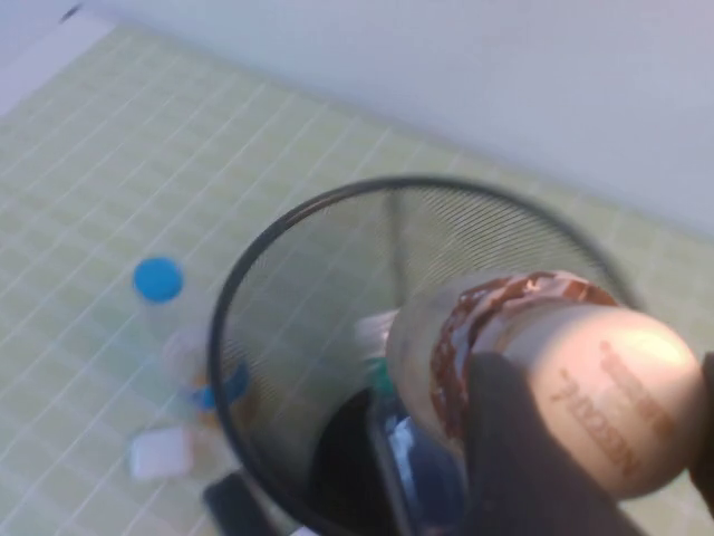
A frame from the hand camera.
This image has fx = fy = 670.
Give me the range from the camera to the small brown-banded bottle at x=536, y=369.
(1) 20.1 cm
(2) 10.7 cm
2
Which would the camera see as farther away: the surface at x=662, y=189 or the surface at x=706, y=89?
(1) the surface at x=662, y=189
(2) the surface at x=706, y=89
1
depth of the surface at x=170, y=87
(1) 95.1 cm
(2) 56.1 cm
1
The surface at x=176, y=482 and the surface at x=473, y=173: which one is nearer to the camera?
(1) the surface at x=176, y=482
(2) the surface at x=473, y=173
1
What's the 3D distance the small brown-banded bottle at x=536, y=369 to the surface at x=473, y=173?
(1) 71.6 cm
(2) 48.8 cm
1
nearer the camera? the surface at x=705, y=64 or the surface at x=511, y=382
(1) the surface at x=705, y=64
(2) the surface at x=511, y=382
2
